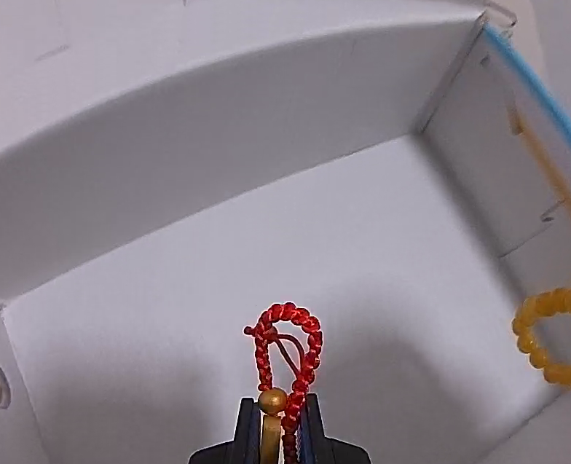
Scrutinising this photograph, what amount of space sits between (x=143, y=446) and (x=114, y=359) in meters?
0.05

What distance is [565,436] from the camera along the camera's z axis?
0.19m

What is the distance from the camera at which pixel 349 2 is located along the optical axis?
257 mm

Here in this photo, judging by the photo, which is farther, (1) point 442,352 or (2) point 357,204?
(2) point 357,204

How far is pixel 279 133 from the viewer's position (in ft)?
0.82

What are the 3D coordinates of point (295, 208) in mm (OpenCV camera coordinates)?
(6, -15, 289)

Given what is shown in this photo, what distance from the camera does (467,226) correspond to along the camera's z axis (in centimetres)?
30.0

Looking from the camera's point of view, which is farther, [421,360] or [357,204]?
[357,204]

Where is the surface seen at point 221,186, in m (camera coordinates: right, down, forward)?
(-0.038, -0.028, 0.268)

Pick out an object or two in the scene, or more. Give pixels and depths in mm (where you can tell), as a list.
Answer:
- open white cardboard box (207, 135): 219 mm
- gold bead (272, 400)

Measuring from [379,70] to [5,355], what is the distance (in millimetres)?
269

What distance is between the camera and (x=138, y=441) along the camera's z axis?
21.9 cm

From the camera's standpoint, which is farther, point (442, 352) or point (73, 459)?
point (442, 352)

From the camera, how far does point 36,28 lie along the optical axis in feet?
1.00

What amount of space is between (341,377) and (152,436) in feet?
0.37

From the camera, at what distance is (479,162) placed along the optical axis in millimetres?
283

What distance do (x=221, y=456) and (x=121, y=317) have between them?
0.586 feet

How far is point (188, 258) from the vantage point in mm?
266
